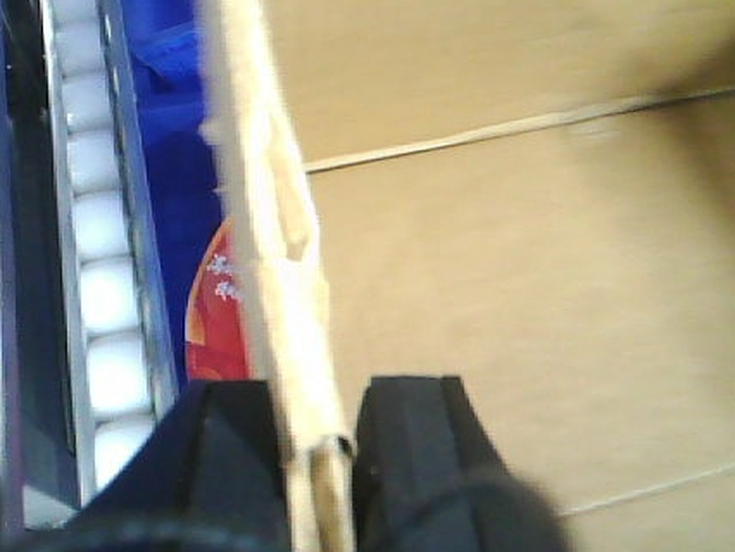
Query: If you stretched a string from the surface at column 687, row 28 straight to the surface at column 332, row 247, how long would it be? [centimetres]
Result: roughly 16.5 centimeters
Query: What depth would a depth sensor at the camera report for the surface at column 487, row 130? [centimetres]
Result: roughly 37.1 centimeters
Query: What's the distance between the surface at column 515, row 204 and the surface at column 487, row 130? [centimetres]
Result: roughly 3.6 centimeters
